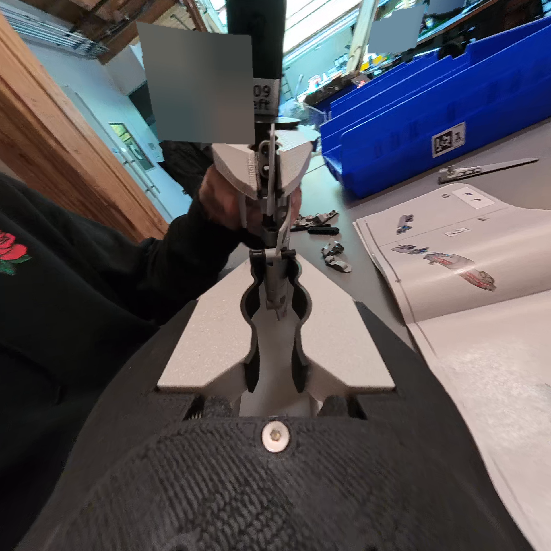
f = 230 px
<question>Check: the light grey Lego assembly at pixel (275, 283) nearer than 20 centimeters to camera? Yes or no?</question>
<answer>Yes</answer>
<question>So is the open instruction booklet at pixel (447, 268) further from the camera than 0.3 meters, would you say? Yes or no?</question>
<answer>No</answer>
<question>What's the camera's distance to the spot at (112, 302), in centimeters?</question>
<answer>I'd say 30.1 centimeters.</answer>
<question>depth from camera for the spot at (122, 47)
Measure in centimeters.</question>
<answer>Depth: 376.5 centimeters.</answer>
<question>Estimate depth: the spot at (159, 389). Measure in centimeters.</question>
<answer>6.3 centimeters.</answer>
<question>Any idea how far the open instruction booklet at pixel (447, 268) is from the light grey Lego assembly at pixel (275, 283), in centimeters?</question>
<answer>About 13.1 centimeters apart.</answer>
